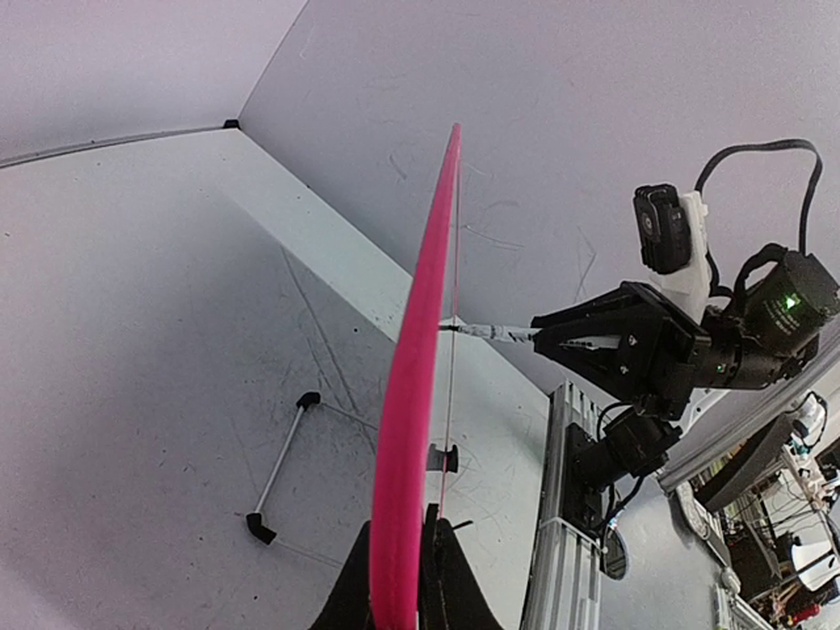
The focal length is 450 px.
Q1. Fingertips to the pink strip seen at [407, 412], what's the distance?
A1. Approx. 52 mm.

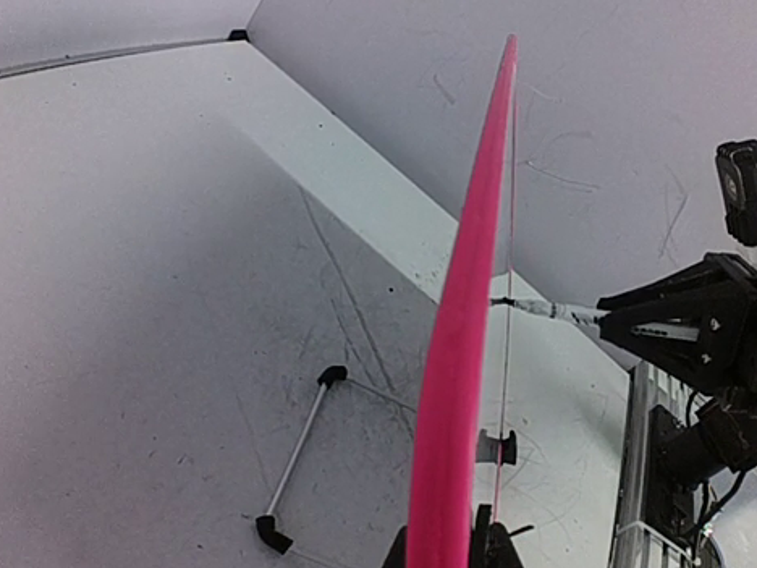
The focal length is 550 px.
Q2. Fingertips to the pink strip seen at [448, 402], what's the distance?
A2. Approx. 52 mm.

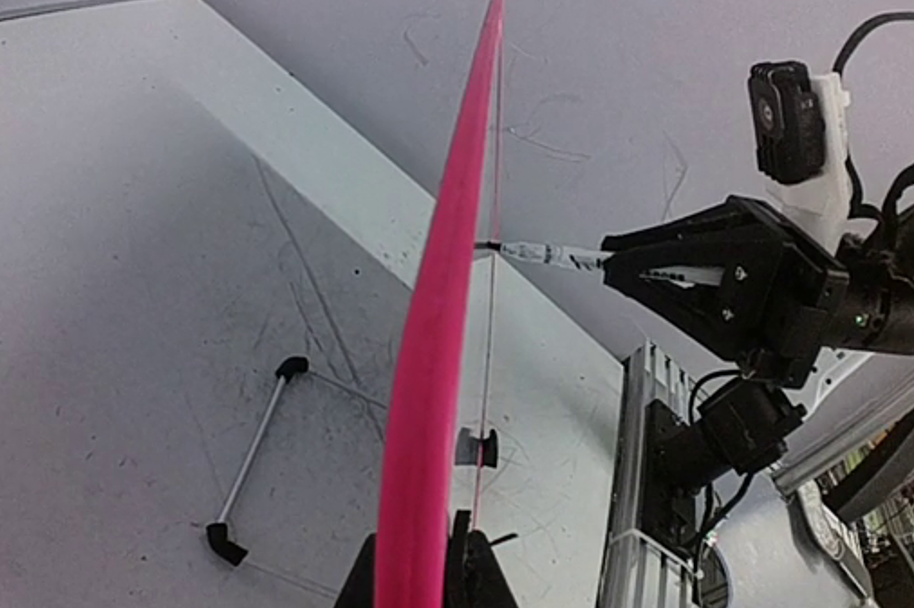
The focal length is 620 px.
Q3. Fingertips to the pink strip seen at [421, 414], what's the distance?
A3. Approx. 51 mm.

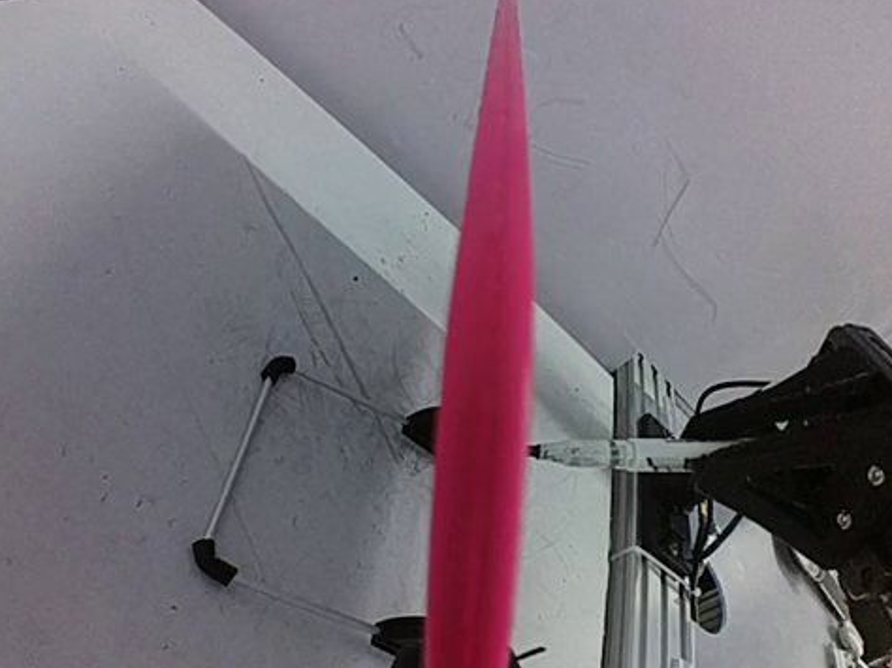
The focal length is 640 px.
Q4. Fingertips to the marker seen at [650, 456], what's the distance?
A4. Approx. 110 mm.

